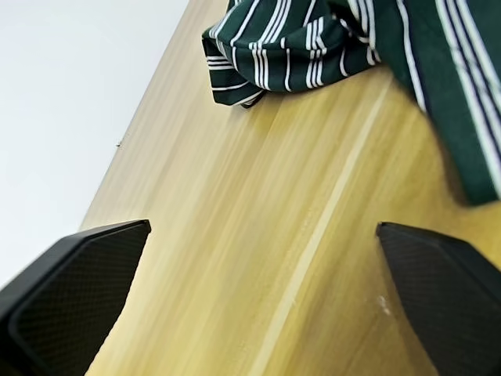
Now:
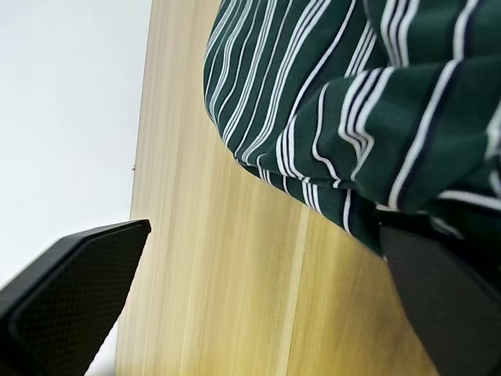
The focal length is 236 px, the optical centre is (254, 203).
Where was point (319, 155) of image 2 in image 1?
moved
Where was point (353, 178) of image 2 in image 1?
moved
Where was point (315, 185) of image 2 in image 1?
moved
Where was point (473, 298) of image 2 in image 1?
on the gripper
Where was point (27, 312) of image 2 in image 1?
on the gripper
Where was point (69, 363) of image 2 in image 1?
on the gripper
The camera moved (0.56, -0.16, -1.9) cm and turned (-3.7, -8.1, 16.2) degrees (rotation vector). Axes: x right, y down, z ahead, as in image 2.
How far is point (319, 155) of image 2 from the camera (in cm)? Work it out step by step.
Match in image 1: it moved, so can't triangulate
Depth: about 11.2 cm
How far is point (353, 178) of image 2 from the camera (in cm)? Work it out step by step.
Match in image 1: it moved, so can't triangulate
Depth: about 9.8 cm
